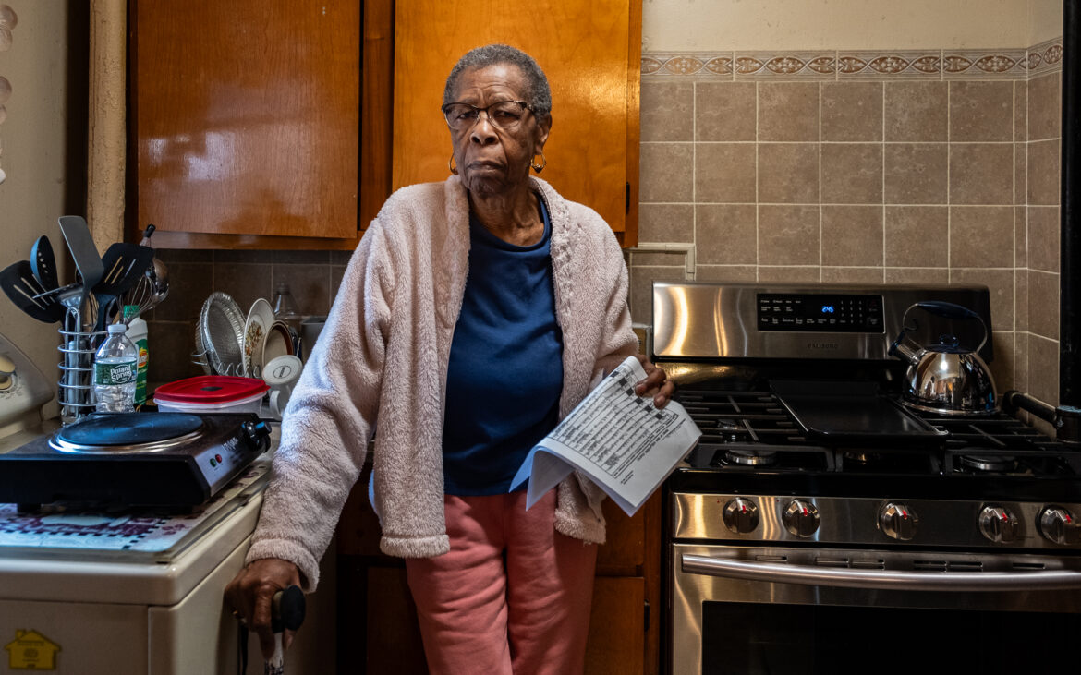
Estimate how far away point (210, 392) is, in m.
1.539
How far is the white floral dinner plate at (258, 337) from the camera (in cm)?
192.0
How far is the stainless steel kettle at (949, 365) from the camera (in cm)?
184.5
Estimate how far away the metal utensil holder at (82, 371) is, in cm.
142.2
